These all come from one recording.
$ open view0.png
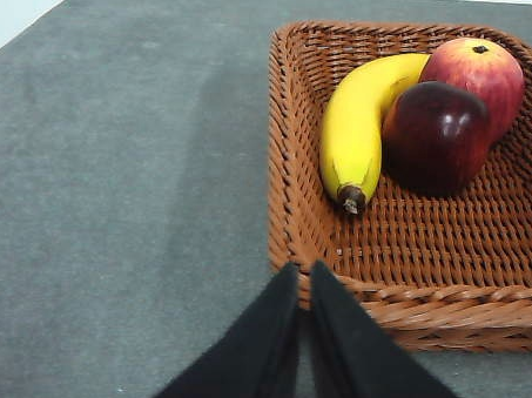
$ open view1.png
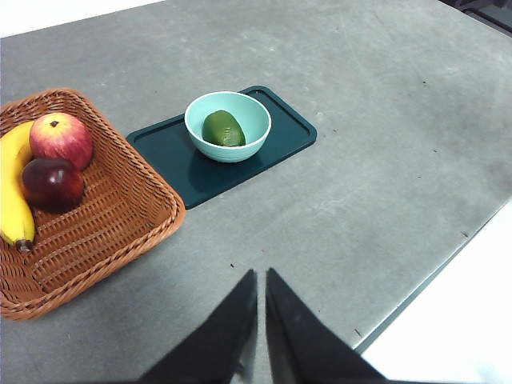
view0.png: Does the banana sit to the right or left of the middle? right
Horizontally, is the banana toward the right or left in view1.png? left
